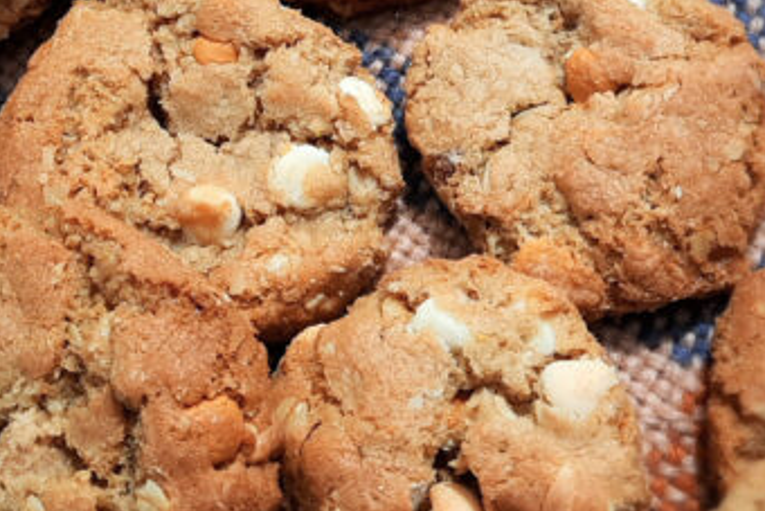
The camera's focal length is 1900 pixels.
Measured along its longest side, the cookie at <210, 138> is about 0.065 m.
